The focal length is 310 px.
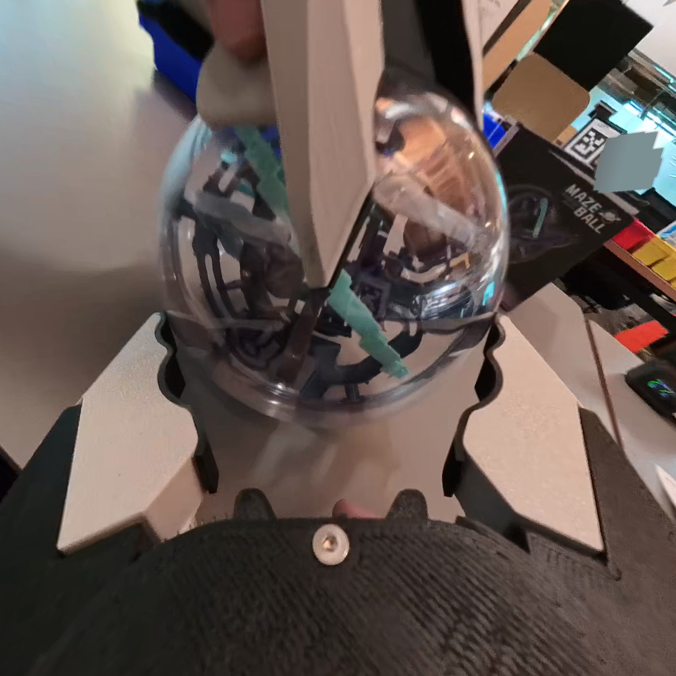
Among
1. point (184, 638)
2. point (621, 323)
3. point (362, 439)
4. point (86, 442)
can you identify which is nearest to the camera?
point (184, 638)

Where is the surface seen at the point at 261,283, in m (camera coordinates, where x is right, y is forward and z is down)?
(-0.025, 0.099, -0.018)

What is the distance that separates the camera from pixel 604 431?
0.248 ft

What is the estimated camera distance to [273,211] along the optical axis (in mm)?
91

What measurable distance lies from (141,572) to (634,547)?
3.17 inches

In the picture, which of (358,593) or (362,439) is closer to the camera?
(358,593)

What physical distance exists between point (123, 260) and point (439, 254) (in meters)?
0.194

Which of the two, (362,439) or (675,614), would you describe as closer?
(675,614)

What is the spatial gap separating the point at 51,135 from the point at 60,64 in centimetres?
12.7

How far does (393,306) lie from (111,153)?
0.931 ft

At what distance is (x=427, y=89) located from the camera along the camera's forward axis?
97 mm

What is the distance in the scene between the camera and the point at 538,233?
391mm

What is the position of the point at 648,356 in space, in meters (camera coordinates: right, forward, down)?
(3.128, 3.229, 0.172)

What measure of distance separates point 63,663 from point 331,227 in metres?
0.080

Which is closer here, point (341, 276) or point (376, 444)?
point (341, 276)

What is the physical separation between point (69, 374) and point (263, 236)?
0.410ft

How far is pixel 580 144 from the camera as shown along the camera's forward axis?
2.091 metres

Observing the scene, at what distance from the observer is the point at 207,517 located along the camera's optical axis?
0.139m

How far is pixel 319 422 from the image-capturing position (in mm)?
121

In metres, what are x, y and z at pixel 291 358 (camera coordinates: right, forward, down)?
(-0.016, 0.105, 0.007)

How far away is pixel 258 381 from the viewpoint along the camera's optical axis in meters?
0.112

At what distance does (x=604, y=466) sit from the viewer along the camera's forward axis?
0.068 meters

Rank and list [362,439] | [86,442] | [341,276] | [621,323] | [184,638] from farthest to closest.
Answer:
[621,323] → [362,439] → [341,276] → [86,442] → [184,638]
